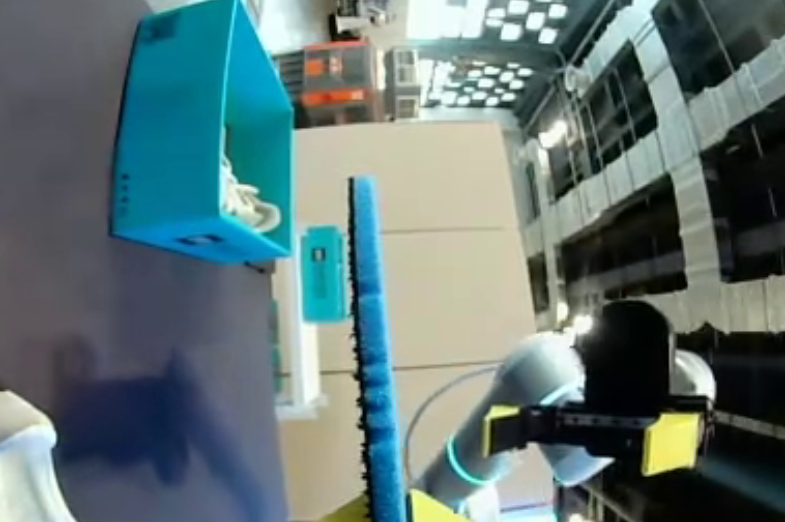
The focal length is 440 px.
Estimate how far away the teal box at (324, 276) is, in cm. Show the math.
True span ≈ 40.6 cm
Endpoints: (324, 226), (324, 322)
Span in pixels = 322 - 226 = 96 px
Distance = focal length · true span / span in pixels = 440 · 40.6 / 96 = 186.1 cm
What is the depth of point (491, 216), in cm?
255.2
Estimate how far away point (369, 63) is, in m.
3.666
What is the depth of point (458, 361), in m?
2.372
